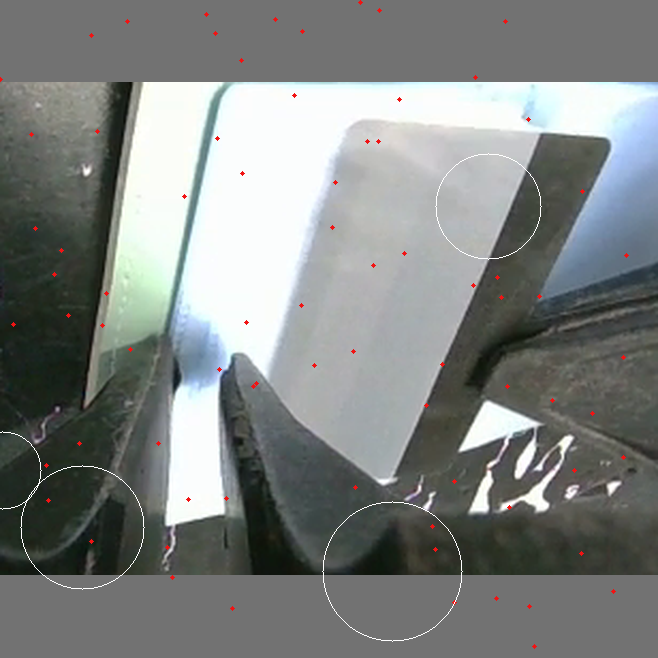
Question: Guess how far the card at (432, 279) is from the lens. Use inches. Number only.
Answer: 6.6

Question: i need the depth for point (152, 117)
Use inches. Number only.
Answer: 4.6

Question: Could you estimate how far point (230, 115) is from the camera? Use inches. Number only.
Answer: 4.9

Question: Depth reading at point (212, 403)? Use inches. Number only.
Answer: 6.3

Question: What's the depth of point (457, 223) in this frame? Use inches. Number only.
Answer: 6.4

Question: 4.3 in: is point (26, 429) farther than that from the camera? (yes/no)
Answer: Yes

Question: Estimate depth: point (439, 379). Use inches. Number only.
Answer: 7.3

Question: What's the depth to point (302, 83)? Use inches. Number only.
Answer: 5.1

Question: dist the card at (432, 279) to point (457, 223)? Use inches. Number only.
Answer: 0.5

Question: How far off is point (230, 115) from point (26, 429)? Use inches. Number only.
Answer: 2.6

